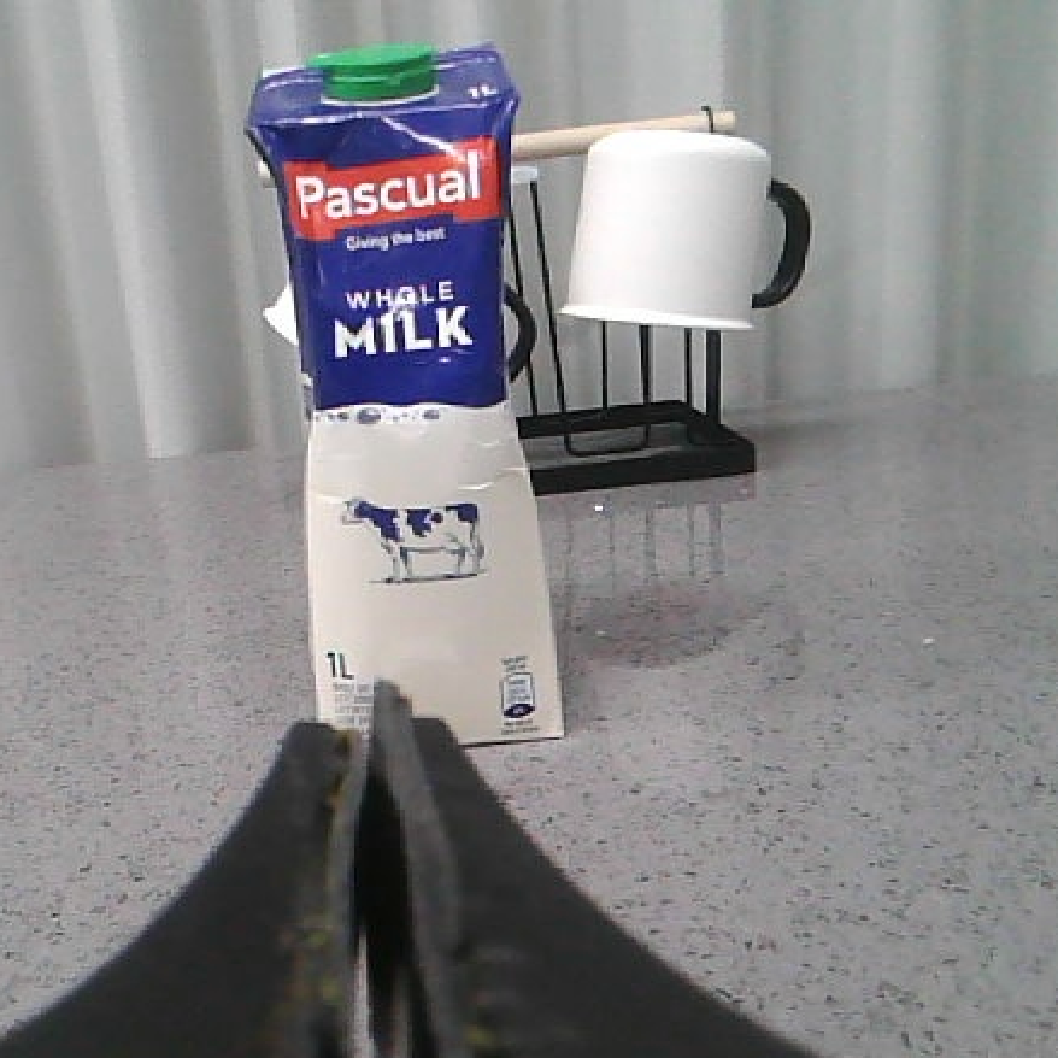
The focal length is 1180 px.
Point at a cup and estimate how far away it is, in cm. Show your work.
Pixel: (668, 222)
Edges: (680, 326), (701, 134)
Apparent size = √((701 - 680)² + (326 - 134)²) = 193 px
Actual size ≈ 8.7 cm
Depth = focal length · actual size / apparent size = 1180 · 8.7 / 193 = 53.2 cm
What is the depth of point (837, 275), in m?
0.78
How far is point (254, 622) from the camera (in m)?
0.48
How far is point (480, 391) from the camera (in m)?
0.32
